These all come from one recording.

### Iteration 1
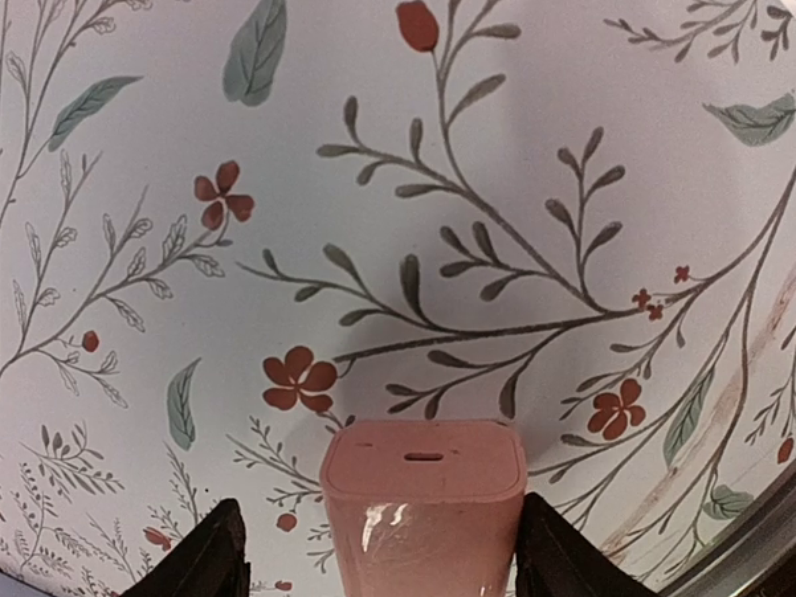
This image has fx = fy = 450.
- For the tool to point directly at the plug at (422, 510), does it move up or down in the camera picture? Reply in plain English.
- Direction: up.

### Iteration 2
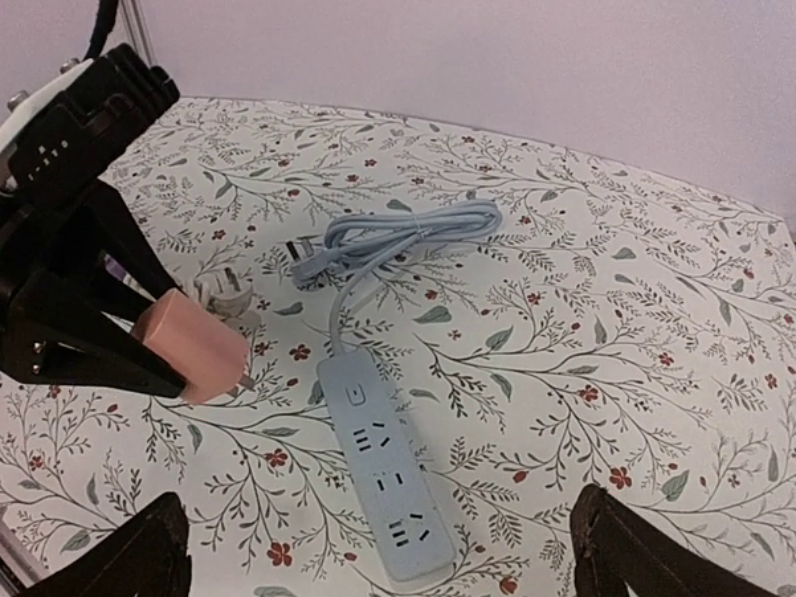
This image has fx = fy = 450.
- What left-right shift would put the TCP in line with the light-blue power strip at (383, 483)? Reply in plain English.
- 0.6cm right to line up with the light-blue power strip at (383, 483).

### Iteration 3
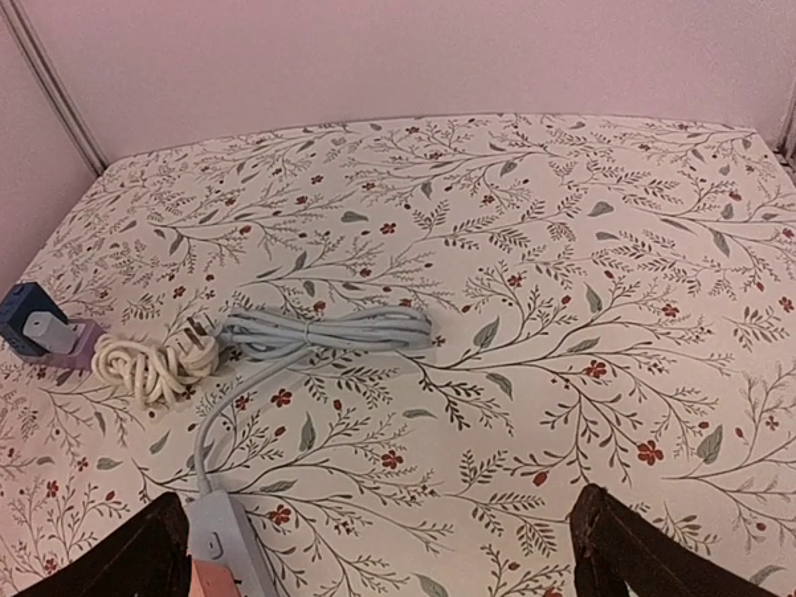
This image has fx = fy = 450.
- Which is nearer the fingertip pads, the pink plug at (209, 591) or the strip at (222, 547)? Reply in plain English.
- That's the pink plug.
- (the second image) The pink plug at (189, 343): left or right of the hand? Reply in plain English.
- That's left.
